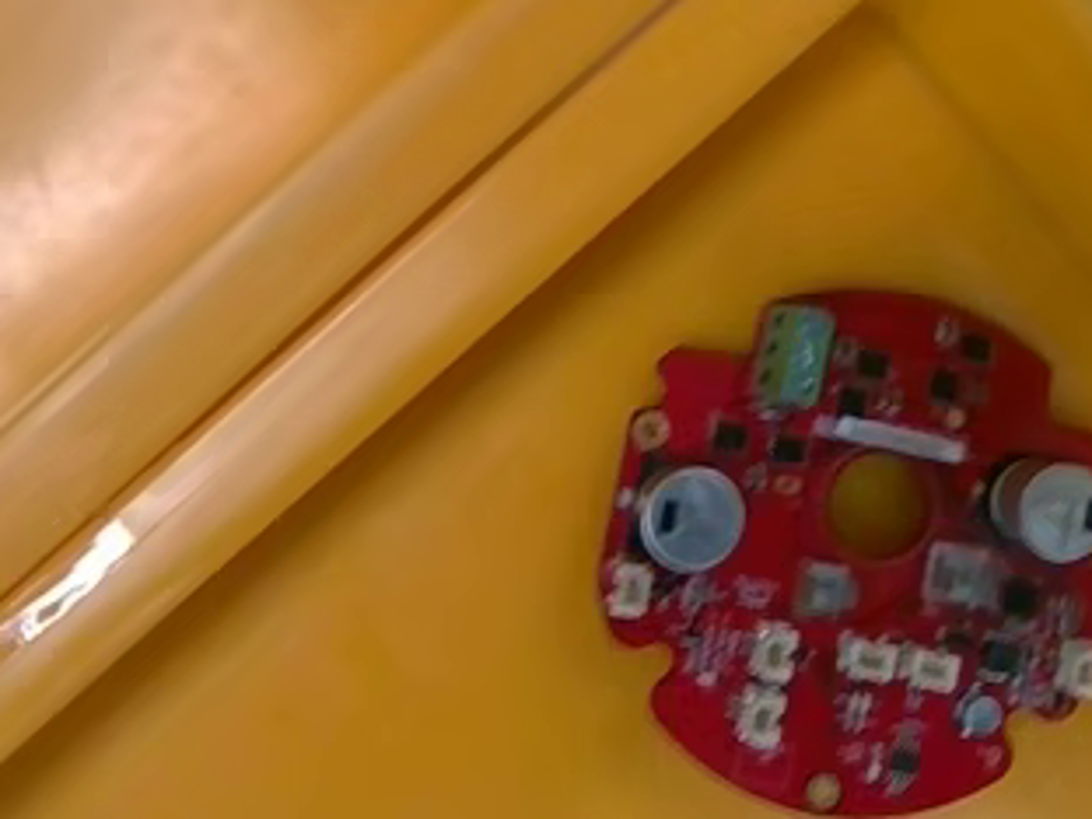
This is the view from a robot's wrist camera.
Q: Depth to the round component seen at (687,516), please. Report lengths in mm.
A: 219
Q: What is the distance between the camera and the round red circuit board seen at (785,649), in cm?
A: 23.1
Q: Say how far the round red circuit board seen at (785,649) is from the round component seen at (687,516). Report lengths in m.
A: 0.032
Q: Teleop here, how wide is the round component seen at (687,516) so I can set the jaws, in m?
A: 0.017
